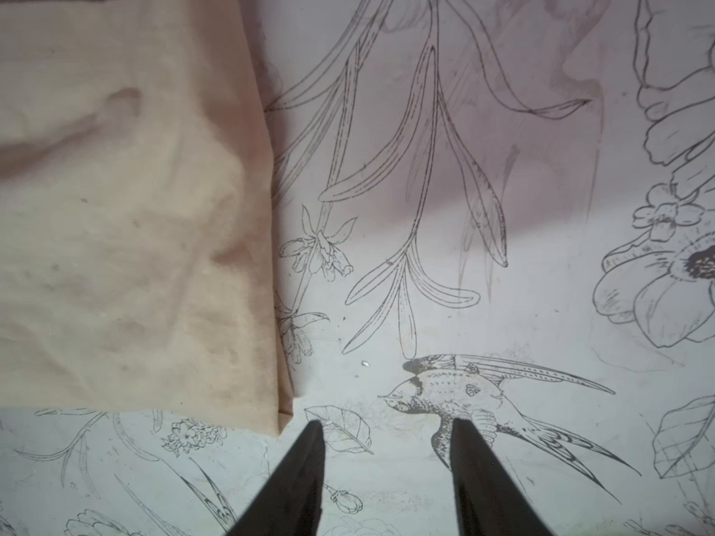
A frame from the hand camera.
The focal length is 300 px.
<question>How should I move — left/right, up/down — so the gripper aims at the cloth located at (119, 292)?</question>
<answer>left by 0.139 m and up by 0.008 m</answer>
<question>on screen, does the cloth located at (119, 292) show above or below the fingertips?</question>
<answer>above</answer>
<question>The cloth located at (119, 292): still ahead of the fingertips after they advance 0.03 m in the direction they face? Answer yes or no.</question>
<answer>yes</answer>
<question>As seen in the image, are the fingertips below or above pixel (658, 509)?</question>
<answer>above</answer>
